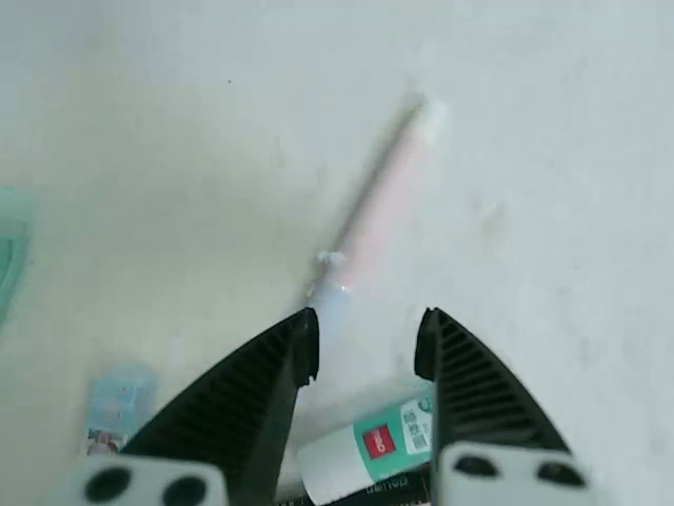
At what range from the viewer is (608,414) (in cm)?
22.6

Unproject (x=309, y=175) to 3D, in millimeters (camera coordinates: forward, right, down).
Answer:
(223, -18, -37)

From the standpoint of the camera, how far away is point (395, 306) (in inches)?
9.00

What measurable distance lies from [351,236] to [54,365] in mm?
152

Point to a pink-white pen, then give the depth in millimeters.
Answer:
(384, 194), 228 millimeters

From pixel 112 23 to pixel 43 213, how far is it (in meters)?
0.095

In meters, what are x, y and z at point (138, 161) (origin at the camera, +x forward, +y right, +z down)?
(0.224, -0.098, -0.043)

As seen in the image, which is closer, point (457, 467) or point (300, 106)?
point (457, 467)

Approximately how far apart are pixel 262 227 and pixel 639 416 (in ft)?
0.656

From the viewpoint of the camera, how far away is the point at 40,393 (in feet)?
0.731

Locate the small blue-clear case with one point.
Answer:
(111, 405)

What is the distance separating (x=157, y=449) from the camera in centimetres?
8.6

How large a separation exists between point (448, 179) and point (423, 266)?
0.043 m

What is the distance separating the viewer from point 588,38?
0.231 metres

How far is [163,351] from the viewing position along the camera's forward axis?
0.222m

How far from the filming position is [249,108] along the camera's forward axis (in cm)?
22.2

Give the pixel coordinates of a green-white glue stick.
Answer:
(369, 448)

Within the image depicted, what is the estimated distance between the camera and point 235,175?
0.222m

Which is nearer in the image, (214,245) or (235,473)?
(235,473)
